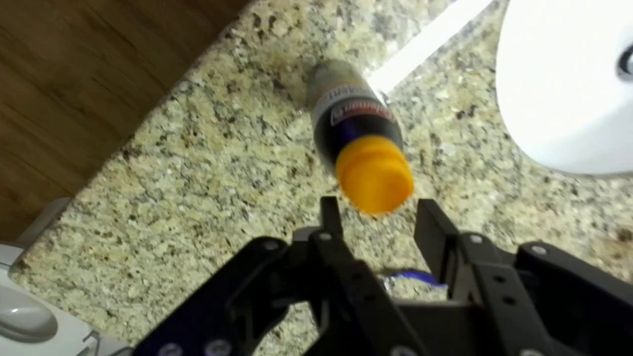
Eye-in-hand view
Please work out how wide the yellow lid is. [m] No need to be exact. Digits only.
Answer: 0.03
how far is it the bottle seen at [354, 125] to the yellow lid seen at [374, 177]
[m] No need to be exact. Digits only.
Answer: 0.04
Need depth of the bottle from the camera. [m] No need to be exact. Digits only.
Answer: 0.20
